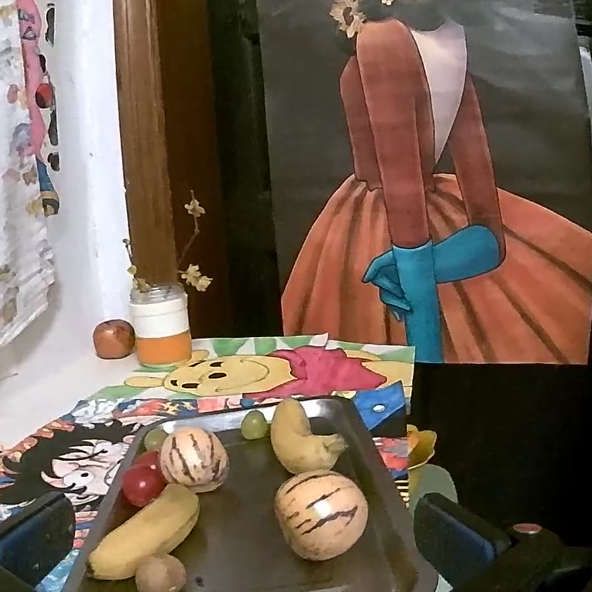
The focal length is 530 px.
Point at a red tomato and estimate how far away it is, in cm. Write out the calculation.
Position in the image: (142, 484)
Edges: (123, 496), (159, 471)
Span in the image = √((159 − 123)² + (496 − 471)²) = 44 px
Physical span ≈ 3.2 cm
Distance = focal length × physical span ÷ span in the image = 530 × 3.2 ÷ 44 = 38.5 cm
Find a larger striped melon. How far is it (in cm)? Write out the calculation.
Position in the image: (321, 506)
Edges: (281, 528), (366, 499)
Span in the image = √((366 − 281)² + (528 − 499)²) = 90 px
Physical span ≈ 4.9 cm
Distance = focal length × physical span ÷ span in the image = 530 × 4.9 ÷ 90 = 28.9 cm
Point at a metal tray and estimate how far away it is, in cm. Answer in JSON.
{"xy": [247, 586], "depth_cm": 28.0}
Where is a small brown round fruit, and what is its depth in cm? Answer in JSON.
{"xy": [161, 576], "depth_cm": 26.8}
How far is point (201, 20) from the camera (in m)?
0.829
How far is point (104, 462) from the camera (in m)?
0.454
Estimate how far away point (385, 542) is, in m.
0.292
